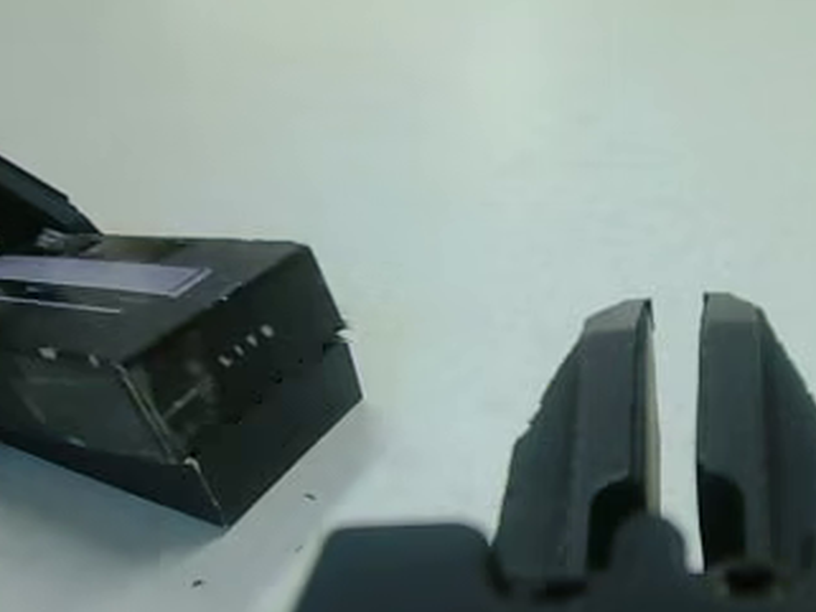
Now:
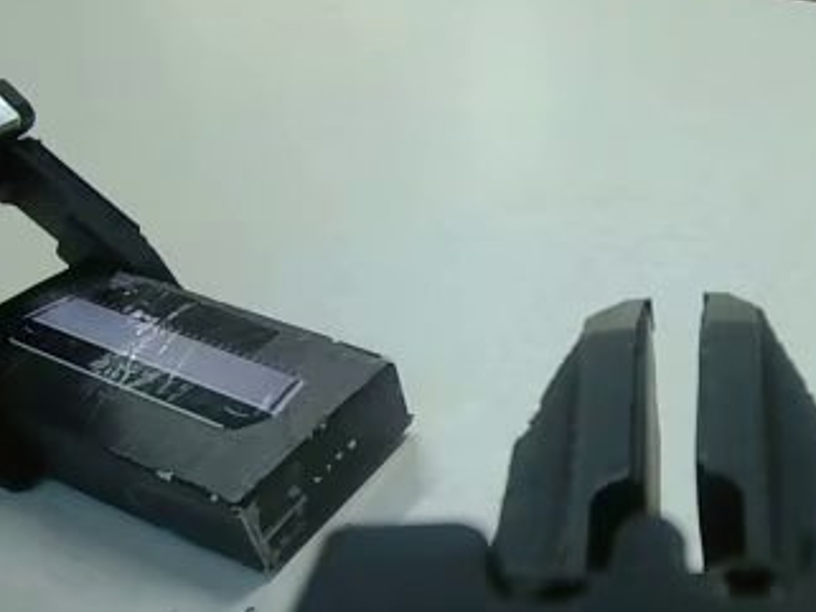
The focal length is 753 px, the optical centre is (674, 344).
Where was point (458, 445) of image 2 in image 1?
[428, 414]
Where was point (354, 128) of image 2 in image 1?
[337, 96]
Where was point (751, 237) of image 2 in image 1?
[744, 204]
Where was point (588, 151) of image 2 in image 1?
[578, 118]
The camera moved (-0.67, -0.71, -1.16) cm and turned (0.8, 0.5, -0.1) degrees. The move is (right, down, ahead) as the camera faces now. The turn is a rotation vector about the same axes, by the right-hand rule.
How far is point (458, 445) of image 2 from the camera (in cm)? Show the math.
Match in image 1: (428, 414)
Lens distortion: small
Without the rotation = (428, 414) rotated by (-0.8, -0.5, 0.1) degrees = (420, 424)
Parallax in x = 420 - 458 = -38 px
Pixels from centre = 420 - 674 = -254 px
Depth = (focal length * move right - pixels from centre * move ahead) / parallax = (753 * (-0.67) - (-254) * (-1.16)) / (-38) = (-504.51 - 294.64) / (-38) = -799.15 / (-38) = 21.0 cm
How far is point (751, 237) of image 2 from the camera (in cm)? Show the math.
Match in image 1: (744, 204)
Lens distortion: small
Without the rotation = (744, 204) rotated by (-0.8, -0.5, 0.1) degrees = (737, 215)
Parallax in y = 215 - 237 = -22 px
Pixels from centre = 215 - 344 = -129 px
Depth = (focal length * move down - pixels from centre * move ahead) / parallax = (753 * (-0.71) - (-129) * (-1.16)) / (-22) = (-534.63 - 149.64) / (-22) = -684.27 / (-22) = 31.1 cm
